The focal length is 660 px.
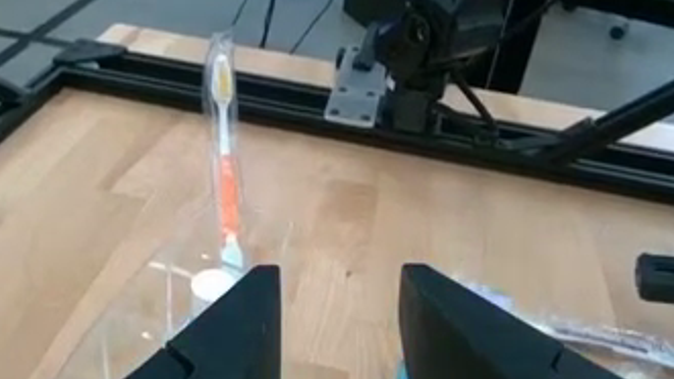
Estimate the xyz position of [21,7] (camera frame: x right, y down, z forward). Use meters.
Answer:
(-1.439, -0.831, 2.855)

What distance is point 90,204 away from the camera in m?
0.524

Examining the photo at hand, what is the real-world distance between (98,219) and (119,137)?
125 mm

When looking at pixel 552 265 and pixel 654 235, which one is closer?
pixel 552 265

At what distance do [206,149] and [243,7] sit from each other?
2.705 meters

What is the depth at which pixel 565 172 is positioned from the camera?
65.0 cm

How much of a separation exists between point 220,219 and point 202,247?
0.032 meters

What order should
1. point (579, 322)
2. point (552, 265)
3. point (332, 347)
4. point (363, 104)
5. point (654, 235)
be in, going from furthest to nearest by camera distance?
point (363, 104) > point (654, 235) > point (552, 265) > point (579, 322) > point (332, 347)

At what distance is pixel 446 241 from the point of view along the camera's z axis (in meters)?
0.556

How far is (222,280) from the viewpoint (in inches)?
18.86

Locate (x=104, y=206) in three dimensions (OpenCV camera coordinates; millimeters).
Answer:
(-191, 14, 526)

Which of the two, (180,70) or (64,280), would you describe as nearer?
(64,280)

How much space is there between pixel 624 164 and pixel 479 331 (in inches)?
25.71

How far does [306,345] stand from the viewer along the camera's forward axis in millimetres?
442

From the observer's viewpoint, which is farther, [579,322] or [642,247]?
[642,247]

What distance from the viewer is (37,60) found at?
248.8 centimetres

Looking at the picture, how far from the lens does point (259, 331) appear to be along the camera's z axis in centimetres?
8.0

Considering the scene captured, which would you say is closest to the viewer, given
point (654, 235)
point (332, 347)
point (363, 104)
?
point (332, 347)

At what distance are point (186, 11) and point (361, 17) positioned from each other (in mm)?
2583

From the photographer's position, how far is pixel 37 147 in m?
0.579

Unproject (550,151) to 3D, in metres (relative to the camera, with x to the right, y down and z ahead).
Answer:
(0.201, -0.036, 0.646)

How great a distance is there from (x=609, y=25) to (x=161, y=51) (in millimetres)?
3265

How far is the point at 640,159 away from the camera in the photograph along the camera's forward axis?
0.680m
